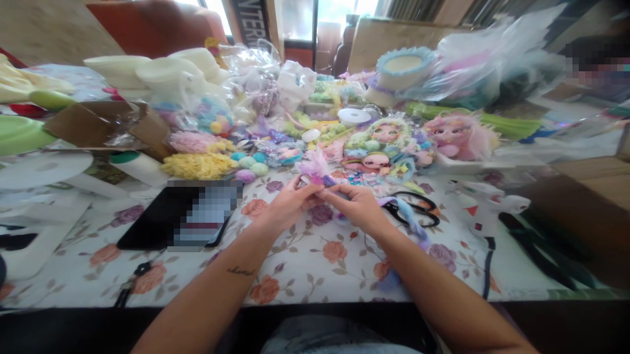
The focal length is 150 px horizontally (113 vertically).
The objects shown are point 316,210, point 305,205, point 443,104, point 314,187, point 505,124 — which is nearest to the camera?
point 314,187

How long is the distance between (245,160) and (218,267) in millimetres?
252

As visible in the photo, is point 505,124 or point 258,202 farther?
point 505,124

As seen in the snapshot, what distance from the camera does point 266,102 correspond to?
0.45 m

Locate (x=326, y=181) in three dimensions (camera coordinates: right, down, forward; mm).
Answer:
(15, 7, 259)

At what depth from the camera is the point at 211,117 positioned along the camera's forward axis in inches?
13.34

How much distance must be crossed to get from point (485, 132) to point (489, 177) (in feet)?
0.58

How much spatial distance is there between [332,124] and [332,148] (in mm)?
97

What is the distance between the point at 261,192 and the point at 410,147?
0.34 metres

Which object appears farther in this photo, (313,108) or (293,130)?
(313,108)

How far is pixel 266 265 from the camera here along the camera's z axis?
9.30 inches

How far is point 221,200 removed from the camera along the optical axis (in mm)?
379

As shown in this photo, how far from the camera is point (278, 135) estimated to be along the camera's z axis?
41.3cm

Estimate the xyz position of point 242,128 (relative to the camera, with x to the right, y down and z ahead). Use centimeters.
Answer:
(-20.0, -17.5, 40.7)

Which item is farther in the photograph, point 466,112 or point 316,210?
point 466,112

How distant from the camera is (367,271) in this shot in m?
0.24

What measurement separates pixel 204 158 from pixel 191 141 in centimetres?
4.8

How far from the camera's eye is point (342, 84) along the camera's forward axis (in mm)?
624

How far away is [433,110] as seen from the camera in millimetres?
407

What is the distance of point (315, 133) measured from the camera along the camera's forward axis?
0.40m

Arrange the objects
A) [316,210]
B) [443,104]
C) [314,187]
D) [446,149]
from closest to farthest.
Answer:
1. [314,187]
2. [316,210]
3. [446,149]
4. [443,104]

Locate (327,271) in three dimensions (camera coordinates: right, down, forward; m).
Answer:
(0.014, 0.188, 0.234)

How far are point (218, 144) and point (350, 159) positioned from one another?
304 mm
